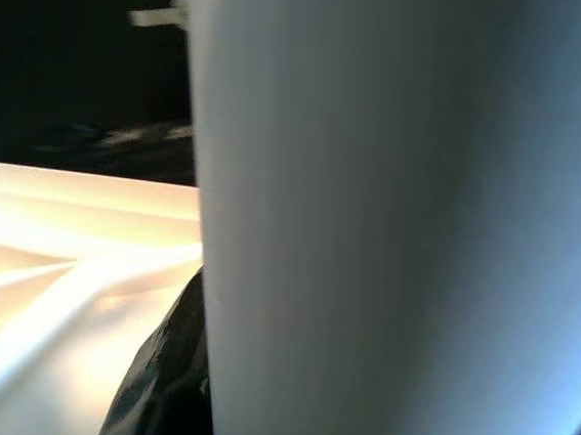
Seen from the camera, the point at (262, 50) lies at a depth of forty-six millimetres.
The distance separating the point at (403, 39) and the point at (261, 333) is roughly forty-two millimetres.
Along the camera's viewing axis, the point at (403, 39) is forty-four millimetres out.
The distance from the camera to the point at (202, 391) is sixty-four millimetres.
